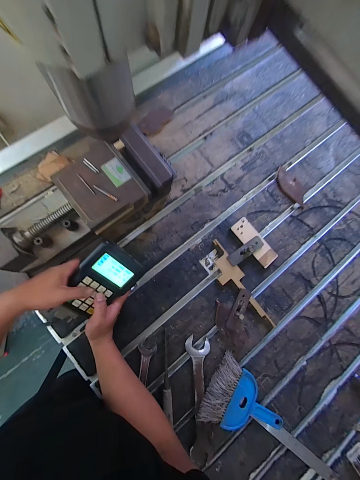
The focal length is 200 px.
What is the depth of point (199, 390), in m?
0.426
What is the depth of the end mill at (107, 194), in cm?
37.1
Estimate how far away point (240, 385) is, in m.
0.427
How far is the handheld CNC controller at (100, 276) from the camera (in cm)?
38.5
